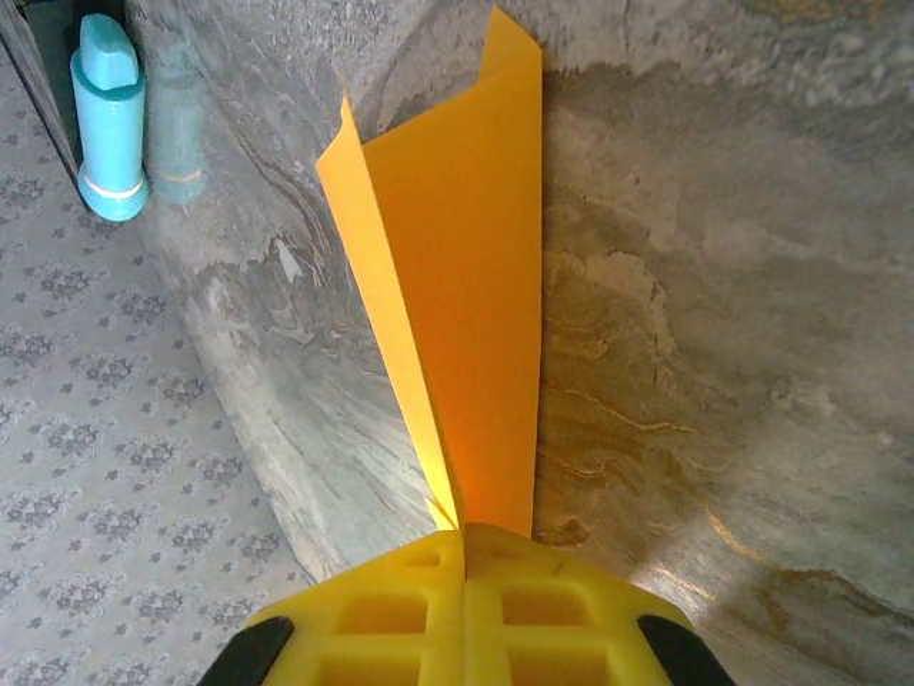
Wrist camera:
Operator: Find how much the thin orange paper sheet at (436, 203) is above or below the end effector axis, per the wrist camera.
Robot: Aligning the fingers with the thin orange paper sheet at (436, 203), as seen in the wrist camera, takes a vertical move of 0.053 meters up.
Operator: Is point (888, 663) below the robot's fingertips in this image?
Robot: Yes.
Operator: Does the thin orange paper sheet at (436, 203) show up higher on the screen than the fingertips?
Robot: Yes.
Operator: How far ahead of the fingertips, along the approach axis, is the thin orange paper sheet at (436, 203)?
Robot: The fingertips would draw level with the thin orange paper sheet at (436, 203) after a forward move of 0.024 meters.
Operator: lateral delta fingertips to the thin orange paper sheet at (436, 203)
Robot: The left-right offset of the thin orange paper sheet at (436, 203) with respect to the end effector is 0.005 meters left.
